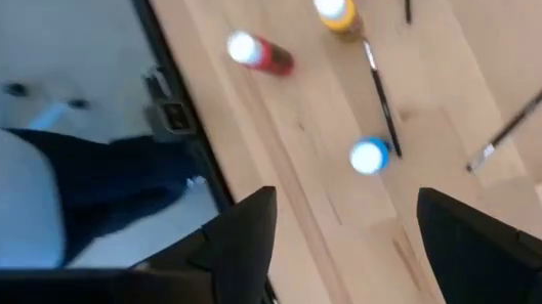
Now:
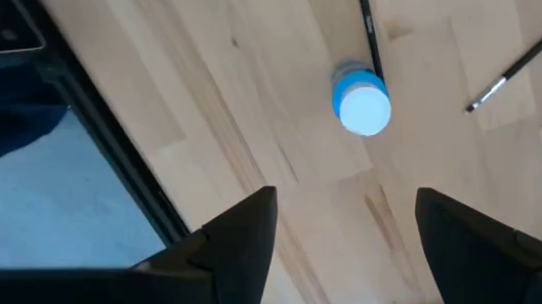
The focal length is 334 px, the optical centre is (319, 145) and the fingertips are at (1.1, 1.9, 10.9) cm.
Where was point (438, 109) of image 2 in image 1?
[444, 170]
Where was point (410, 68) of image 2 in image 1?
[419, 140]
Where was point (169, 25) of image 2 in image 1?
[262, 117]
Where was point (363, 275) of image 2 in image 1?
out of view
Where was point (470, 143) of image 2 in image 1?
[475, 198]
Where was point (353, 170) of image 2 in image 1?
[383, 217]
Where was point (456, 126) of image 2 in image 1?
[461, 184]
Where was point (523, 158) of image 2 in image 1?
[524, 211]
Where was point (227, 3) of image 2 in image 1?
[297, 100]
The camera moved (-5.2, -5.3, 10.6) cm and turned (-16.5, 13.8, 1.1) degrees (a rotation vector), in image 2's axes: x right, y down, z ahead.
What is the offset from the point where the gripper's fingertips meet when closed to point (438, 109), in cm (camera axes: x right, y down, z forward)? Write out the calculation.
Same point in image 1: (444, 170)
Lens distortion: small
Corrected for the turn = (444, 170) rotated by (16.5, -13.8, -1.1) degrees = (359, 72)
Shift in x = 359 - 438 = -79 px
Pixels from centre = 359 - 319 = 40 px
Depth = (focal length × move right - pixels from centre × move ahead) / shift = (334 × (-5.2) - 40 × 10.6) / (-79) = (-1736.8 - 424) / (-79) = -2160.8 / (-79) = 27.4 cm
Right of the camera = (x - centre x) × depth / focal length = (438 - 319) × 27.4 / 334 = 9.8 cm
Down from the camera = (y - centre y) × depth / focal length = (109 - 145) × 27.4 / 334 = -3.0 cm
From the fingertips = (right, down, depth) - fingertips = (9.8, -3.0, 27.4) - (1.1, 1.9, 10.9) = (8.7, -4.9, 16.5) cm
Between the fingers? no
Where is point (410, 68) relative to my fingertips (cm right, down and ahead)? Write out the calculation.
Same point in image 1: (419, 140)
Lens distortion: small
Corrected for the turn = (419, 140) rotated by (16.5, -13.8, -1.1) degrees = (337, 41)
Shift in x = 337 - 410 = -73 px
Pixels from centre = 337 - 319 = 18 px
Depth = (focal length × move right - pixels from centre × move ahead) / shift = (334 × (-5.2) - 18 × 10.6) / (-73) = (-1736.8 - 190.8) / (-73) = -1927.6 / (-73) = 26.4 cm
Right of the camera = (x - centre x) × depth / focal length = (410 - 319) × 26.4 / 334 = 7.2 cm
Down from the camera = (y - centre y) × depth / focal length = (68 - 145) × 26.4 / 334 = -6.1 cm
From the fingertips = (right, down, depth) - fingertips = (7.2, -6.1, 26.4) - (1.1, 1.9, 10.9) = (6.1, -8.0, 15.5) cm
Between the fingers? no
